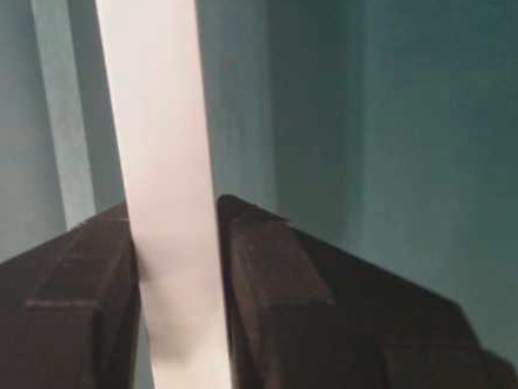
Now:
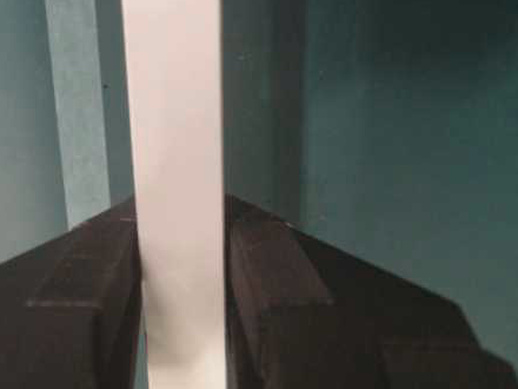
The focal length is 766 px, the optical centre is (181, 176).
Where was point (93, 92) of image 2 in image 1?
out of view
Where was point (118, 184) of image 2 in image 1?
[83, 69]
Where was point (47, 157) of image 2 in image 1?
[28, 50]
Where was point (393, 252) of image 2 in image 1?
[299, 115]
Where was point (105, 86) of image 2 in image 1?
out of view
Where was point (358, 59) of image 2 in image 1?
out of view
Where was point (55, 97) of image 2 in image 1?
[31, 1]
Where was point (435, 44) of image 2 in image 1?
out of view
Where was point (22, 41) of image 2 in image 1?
out of view
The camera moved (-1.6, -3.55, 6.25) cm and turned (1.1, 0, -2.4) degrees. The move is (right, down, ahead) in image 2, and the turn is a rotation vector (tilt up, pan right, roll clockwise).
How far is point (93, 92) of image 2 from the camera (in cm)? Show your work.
Match in image 1: out of view, so can't triangulate
Estimated depth ≈ 19.6 cm
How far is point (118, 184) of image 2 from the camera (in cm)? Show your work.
Match in image 1: (83, 69)
Lens distortion: small
With the camera's turn undone = (83, 69) rotated by (-1.1, 0, 2.4) degrees = (87, 80)
Shift in y = 80 - 184 = -104 px
Pixels from centre = 80 - 176 = -96 px
Depth = (focal length · move down - pixels from centre · move ahead) / shift = (766 · (-3.55) - (-96) · 6.25) / (-104) = (-2719.3 - (-600)) / (-104) = -2119.3 / (-104) = 20.4 cm
